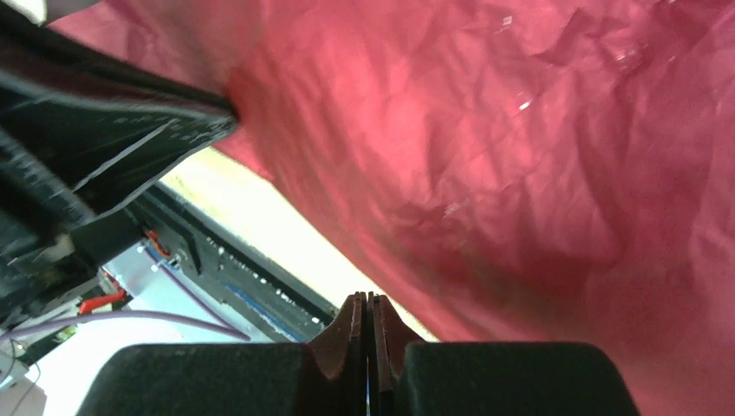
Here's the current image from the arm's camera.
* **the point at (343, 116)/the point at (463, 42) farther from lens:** point at (343, 116)
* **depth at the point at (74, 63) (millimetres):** 140
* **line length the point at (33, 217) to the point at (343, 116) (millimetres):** 129
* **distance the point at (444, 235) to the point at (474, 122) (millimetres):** 46
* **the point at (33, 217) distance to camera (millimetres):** 146
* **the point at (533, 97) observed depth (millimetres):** 95
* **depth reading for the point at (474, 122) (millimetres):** 108
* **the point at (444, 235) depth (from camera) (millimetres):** 138
